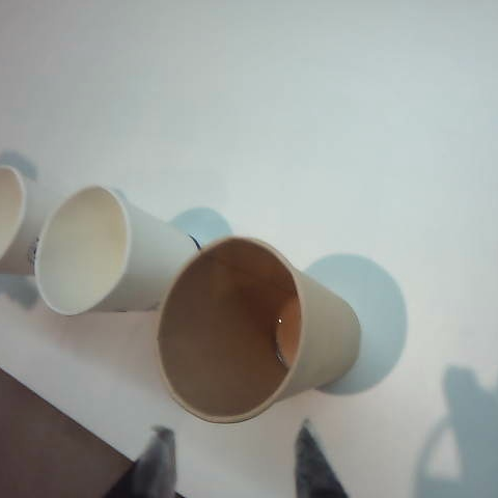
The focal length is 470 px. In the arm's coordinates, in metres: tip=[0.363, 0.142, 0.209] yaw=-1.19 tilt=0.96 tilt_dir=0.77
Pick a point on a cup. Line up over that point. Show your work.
Cup: at (253, 334)
Where the gripper would land: (427, 414)
Gap right in the image ~ -0.085 m
Gap up in the image ~ 0.040 m
Image right, in the arm's axes = (cos(yaw), sin(yaw)) = (cos(-1.19), sin(-1.19)) = (0.372, -0.928)
Image up, in the arm's axes = (-sin(yaw), cos(yaw)) = (0.928, 0.372)
Move = gap right * image right + gap up * image up = -0.085 * (0.372, -0.928) + 0.040 * (0.928, 0.372) = (0.005, 0.094) m
Goal = tip + move = (0.363, 0.142) + (0.005, 0.094) = (0.368, 0.236) m
Length of the move = sqrt(0.005**2 + 0.094**2) = 0.094 m
Lined up before moving (within 0.02 m)? 0.094 >= 0.02, so no
